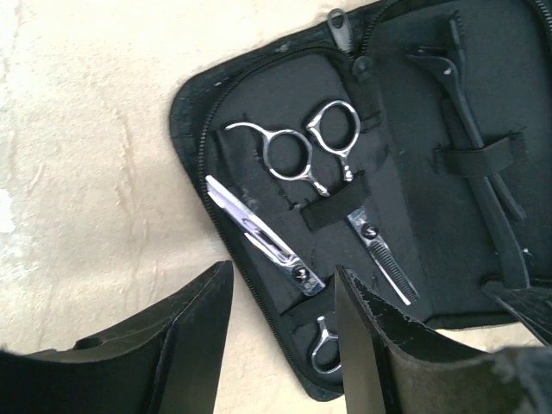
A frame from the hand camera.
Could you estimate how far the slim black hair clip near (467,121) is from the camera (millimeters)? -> Approx. 176mm
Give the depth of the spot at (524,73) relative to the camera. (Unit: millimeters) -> Approx. 165mm
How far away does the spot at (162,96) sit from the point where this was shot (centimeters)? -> Approx. 16.4cm
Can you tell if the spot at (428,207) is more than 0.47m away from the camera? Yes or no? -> No
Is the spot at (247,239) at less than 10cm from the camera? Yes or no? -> No
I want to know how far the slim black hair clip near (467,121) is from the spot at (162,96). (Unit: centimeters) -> Approx. 14.4cm
